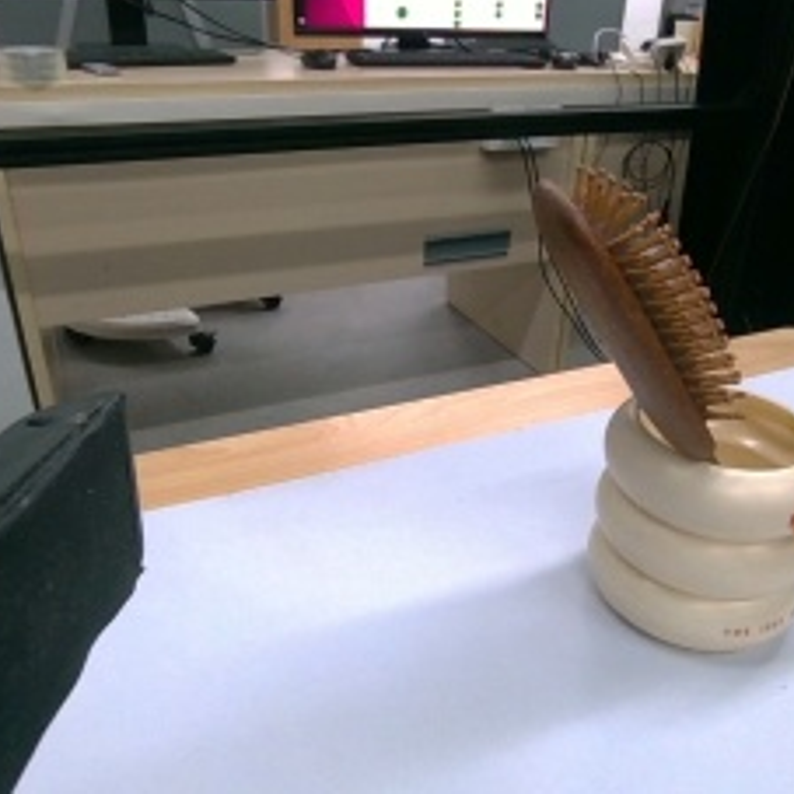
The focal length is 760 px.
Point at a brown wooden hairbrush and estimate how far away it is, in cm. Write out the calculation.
Position in the image: (624, 264)
Edge pixels: (600, 338), (698, 277)
Span in the image = √((698 − 600)² + (338 − 277)²) = 115 px
True span ≈ 4.3 cm
Distance = focal length × true span / span in the image = 760 × 4.3 / 115 = 28.4 cm
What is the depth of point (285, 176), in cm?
143.0
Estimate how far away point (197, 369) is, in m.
1.914
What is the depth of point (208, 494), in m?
0.481
